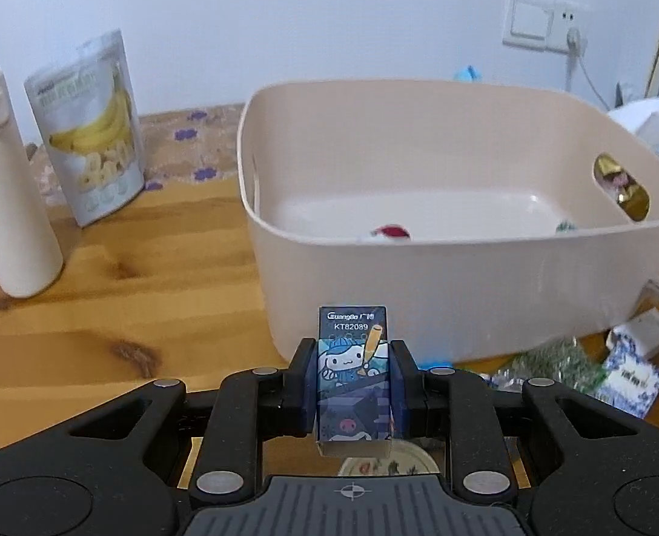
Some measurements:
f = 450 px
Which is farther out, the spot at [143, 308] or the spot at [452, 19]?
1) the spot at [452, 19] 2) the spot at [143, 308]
1)
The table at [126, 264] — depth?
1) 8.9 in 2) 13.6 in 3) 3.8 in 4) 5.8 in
2)
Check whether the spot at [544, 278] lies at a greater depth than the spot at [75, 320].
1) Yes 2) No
2)
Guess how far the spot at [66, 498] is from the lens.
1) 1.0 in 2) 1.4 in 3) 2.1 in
3)
